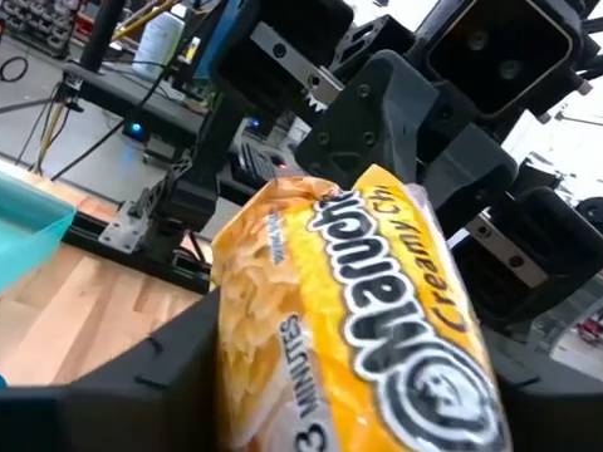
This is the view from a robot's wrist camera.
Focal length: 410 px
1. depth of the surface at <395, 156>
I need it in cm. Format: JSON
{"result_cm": 12.8}
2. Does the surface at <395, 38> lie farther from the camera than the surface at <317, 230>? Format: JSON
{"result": true}
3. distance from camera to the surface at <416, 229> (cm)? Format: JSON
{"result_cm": 7.8}
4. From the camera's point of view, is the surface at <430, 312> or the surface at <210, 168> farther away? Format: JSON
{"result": "surface at <210, 168>"}
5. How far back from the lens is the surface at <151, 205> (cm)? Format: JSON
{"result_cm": 56.6}
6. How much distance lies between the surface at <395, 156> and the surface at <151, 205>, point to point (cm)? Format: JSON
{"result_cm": 50.1}
